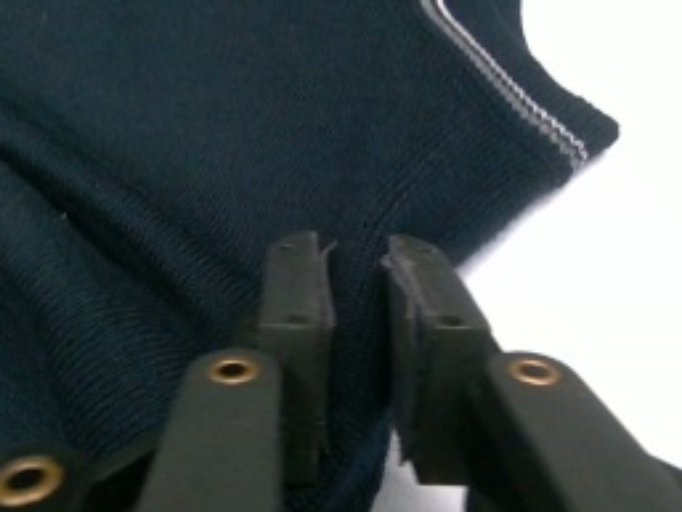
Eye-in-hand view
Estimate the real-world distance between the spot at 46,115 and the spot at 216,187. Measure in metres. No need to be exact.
0.06 m
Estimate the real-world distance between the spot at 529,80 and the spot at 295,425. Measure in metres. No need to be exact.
0.12 m
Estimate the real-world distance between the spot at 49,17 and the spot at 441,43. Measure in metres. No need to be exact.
0.13 m
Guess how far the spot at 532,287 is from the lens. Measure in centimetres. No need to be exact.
16 cm
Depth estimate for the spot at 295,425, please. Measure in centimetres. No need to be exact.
8 cm
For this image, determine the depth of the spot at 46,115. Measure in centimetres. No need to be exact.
17 cm
